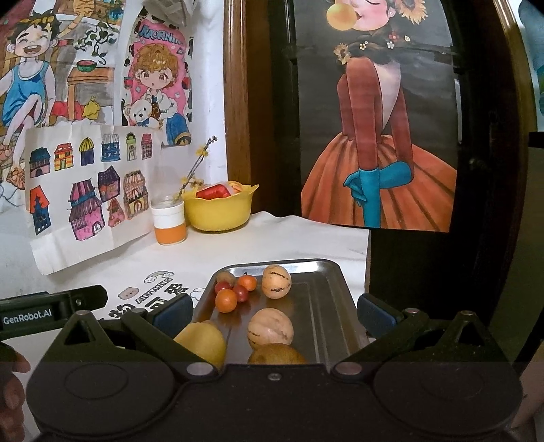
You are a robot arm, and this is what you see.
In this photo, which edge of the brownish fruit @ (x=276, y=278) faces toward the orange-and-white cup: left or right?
left
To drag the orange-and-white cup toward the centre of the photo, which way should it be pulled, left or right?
right
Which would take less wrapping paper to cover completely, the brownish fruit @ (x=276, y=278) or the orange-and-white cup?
the brownish fruit
